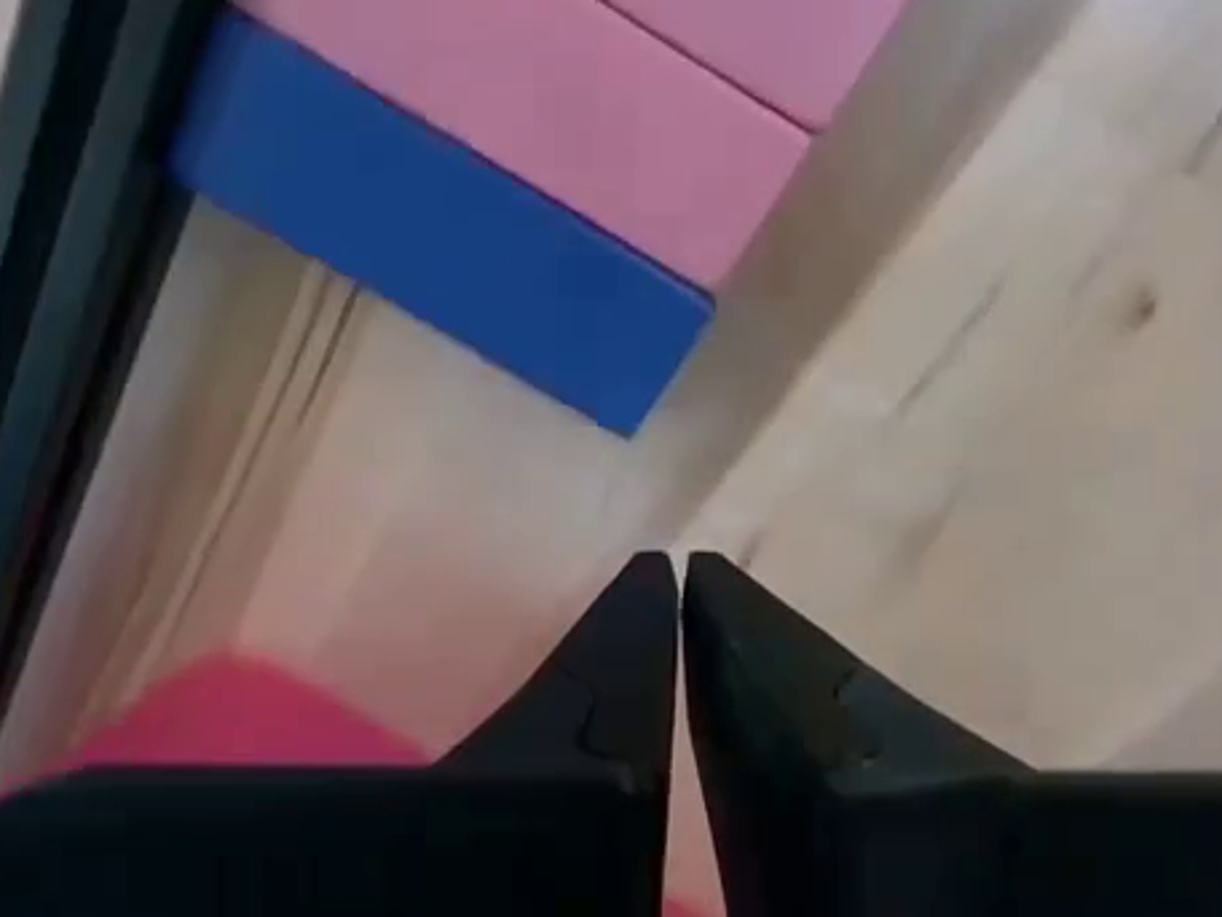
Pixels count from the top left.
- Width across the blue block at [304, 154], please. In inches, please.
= 0.9
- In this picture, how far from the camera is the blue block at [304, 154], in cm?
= 11.5
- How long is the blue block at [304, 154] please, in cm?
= 7.3
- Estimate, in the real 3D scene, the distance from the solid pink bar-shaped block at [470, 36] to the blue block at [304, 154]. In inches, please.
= 1.1
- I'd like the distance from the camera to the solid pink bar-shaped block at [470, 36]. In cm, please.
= 10.7
